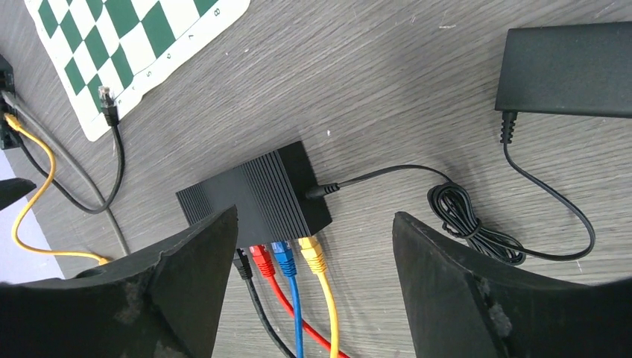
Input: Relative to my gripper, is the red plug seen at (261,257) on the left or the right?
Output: The answer is left.
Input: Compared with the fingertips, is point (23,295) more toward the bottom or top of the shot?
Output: Point (23,295) is nearer the bottom of the shot than the fingertips.
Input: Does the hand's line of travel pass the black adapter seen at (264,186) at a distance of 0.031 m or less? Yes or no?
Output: no
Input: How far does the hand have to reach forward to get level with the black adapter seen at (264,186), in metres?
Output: Approx. 0.065 m.
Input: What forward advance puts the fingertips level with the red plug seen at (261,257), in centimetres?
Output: 4.2 cm forward.
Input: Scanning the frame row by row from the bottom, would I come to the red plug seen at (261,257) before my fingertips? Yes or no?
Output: Yes.
